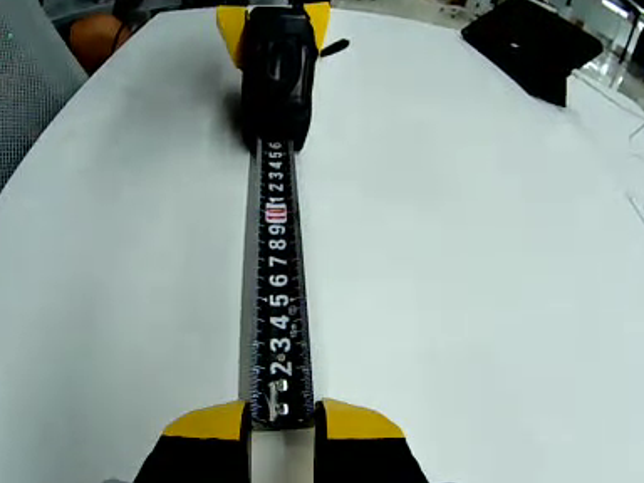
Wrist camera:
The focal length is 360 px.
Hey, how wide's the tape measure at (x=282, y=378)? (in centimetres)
2.4 cm
